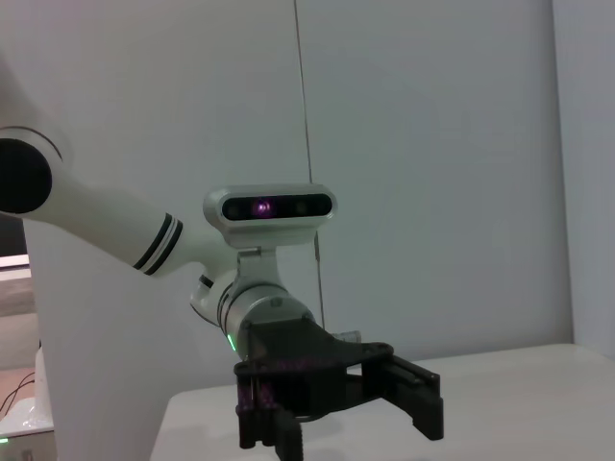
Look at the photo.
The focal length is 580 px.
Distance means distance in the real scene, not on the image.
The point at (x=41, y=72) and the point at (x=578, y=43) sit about 71.9cm from each other.
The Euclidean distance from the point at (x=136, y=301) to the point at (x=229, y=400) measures 19.3cm.
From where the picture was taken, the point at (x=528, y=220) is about 87.0cm away.
